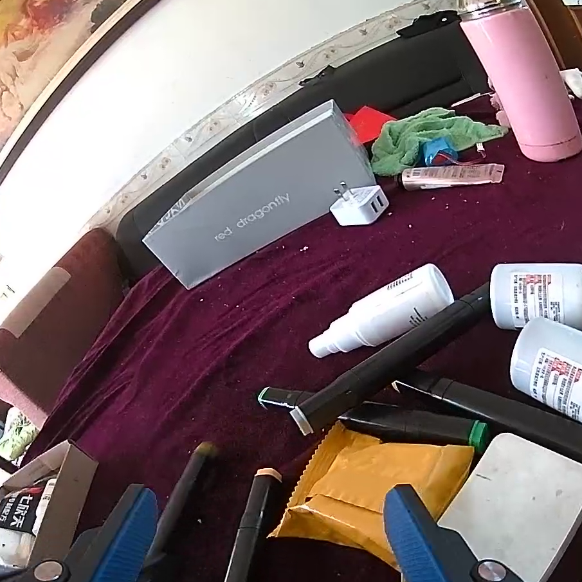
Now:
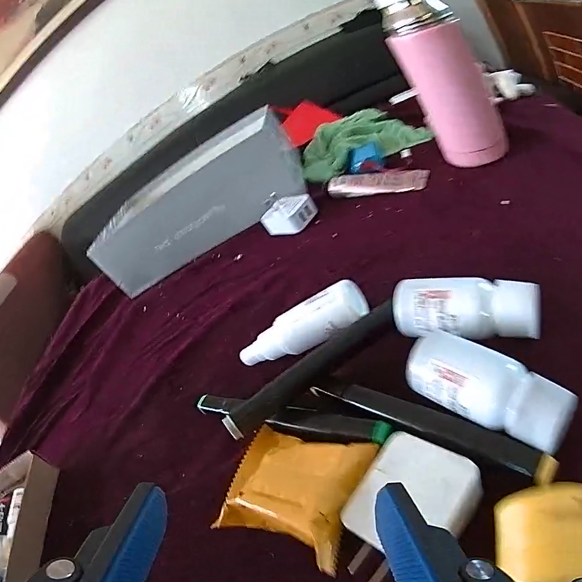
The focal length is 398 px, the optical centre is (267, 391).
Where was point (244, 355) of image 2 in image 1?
[313, 345]
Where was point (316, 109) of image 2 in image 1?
[378, 113]
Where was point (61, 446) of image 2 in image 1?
[102, 438]
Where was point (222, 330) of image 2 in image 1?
[287, 322]
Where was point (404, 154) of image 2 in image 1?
[479, 147]
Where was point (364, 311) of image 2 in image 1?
[451, 299]
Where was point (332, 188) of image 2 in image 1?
[405, 179]
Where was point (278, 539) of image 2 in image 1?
[348, 554]
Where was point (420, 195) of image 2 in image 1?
[499, 187]
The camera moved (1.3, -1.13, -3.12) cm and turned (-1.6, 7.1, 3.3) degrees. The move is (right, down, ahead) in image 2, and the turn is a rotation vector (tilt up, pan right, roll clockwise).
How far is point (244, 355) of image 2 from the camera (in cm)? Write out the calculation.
In image 1: (313, 345)
Lens distortion: small
With the camera's turn undone = (313, 345) rotated by (1.6, -7.1, -3.3) degrees = (261, 333)
Disparity in y = 333 - 355 = -22 px
Pixels from centre = 333 - 391 = -58 px
Depth = (focal length * move down - pixels from centre * move ahead) / disparity = (398 * (-1.13) - (-58) * (-3.12)) / (-22) = (-449.74 - 180.96) / (-22) = -630.7 / (-22) = 28.7 cm
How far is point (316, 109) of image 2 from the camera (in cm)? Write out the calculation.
In image 1: (378, 113)
Lens distortion: too large to triangulate
Depth ~ 94.7 cm
